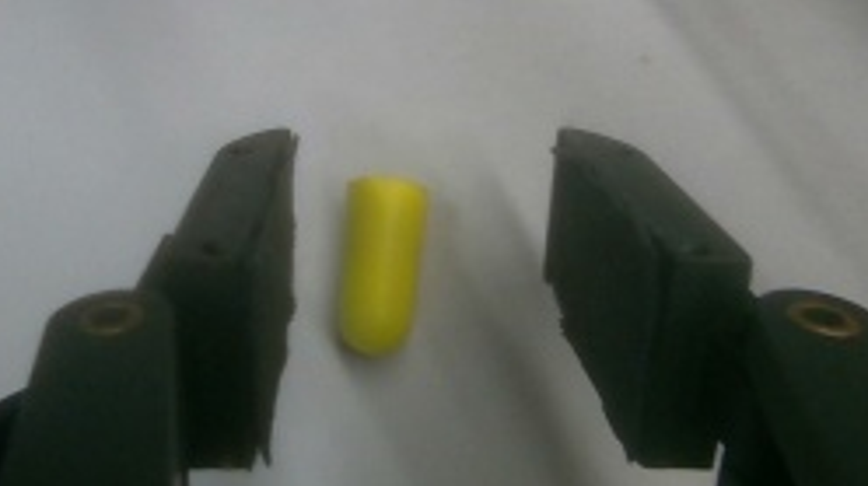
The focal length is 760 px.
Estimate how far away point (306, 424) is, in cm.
11.1
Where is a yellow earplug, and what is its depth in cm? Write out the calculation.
Pixel: (379, 260)
Opposite edges: (374, 358), (389, 177)
Size in pixels = sqrt((389 - 374)^2 + (358 - 177)^2) = 182 px
Actual size: about 2.6 cm
Depth = focal length * actual size / size in pixels = 760 * 2.6 / 182 = 10.9 cm
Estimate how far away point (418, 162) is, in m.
0.12
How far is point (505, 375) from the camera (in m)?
0.11
